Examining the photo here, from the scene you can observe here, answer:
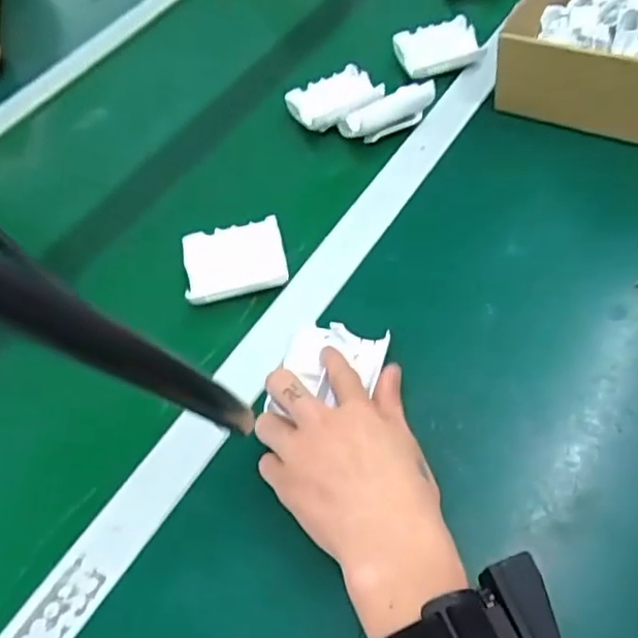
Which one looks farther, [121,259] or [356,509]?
[121,259]

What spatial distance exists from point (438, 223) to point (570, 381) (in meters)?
0.181

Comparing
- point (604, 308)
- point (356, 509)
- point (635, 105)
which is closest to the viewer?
point (356, 509)

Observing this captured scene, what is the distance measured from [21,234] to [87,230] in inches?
5.23

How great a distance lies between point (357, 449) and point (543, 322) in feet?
0.651

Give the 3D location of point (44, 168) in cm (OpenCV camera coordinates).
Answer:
(-28.7, -15.5, 70.3)

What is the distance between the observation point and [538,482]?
37.4 centimetres

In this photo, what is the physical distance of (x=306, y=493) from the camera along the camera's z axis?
32.9 cm

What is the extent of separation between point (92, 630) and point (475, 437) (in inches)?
10.26

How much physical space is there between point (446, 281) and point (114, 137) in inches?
17.65

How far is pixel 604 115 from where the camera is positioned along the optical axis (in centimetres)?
52.8

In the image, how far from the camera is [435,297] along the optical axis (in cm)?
47.5

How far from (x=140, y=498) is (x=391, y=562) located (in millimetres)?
191

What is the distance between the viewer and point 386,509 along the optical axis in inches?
11.99

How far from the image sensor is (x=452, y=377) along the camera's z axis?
42.6 cm

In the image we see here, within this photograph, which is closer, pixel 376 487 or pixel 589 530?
pixel 376 487

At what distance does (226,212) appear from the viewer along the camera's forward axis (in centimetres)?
59.5

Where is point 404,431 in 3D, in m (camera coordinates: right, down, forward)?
(0.050, 0.065, 0.347)

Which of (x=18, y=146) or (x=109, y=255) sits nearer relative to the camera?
(x=109, y=255)

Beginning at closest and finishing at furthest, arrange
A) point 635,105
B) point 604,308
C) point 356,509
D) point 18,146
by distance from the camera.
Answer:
point 356,509 → point 604,308 → point 635,105 → point 18,146

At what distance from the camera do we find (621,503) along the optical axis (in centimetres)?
36.7

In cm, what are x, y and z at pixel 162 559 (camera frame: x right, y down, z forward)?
(-9.5, 14.8, 37.1)

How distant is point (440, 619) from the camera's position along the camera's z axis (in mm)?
261
